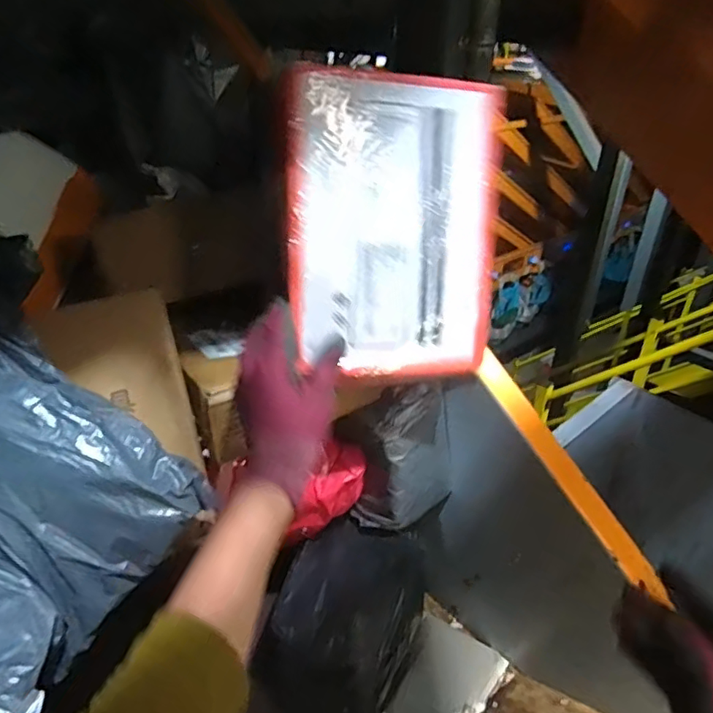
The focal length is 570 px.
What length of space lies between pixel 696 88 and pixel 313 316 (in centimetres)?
230.4

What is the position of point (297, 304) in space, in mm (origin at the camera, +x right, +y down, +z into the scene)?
(-48, -43, 467)

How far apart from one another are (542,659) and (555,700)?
47mm

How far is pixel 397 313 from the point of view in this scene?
50.0 centimetres

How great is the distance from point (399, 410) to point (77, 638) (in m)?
0.337

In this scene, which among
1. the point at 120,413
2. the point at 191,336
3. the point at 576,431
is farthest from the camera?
the point at 576,431

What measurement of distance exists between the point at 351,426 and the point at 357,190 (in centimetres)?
27.1

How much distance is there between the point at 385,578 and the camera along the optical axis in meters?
0.614

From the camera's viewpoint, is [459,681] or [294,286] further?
[459,681]

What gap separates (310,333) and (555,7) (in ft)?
7.000

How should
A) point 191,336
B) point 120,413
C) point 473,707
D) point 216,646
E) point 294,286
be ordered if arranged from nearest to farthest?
point 216,646, point 120,413, point 294,286, point 191,336, point 473,707

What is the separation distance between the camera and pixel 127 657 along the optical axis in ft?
1.155

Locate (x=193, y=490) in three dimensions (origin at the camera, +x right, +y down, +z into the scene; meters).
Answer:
(-0.118, 0.097, 0.417)

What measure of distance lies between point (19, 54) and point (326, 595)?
2.401 feet

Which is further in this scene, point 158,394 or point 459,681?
point 459,681

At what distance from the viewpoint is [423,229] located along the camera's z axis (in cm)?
48.7

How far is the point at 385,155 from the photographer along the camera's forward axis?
18.27 inches

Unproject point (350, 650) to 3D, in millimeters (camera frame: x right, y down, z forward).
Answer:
(-6, 283, 552)

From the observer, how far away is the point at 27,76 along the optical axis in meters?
0.720

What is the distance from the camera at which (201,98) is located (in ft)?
2.007

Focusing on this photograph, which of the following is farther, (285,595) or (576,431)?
(576,431)

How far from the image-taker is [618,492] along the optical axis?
144.6cm

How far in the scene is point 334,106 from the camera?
0.442 meters
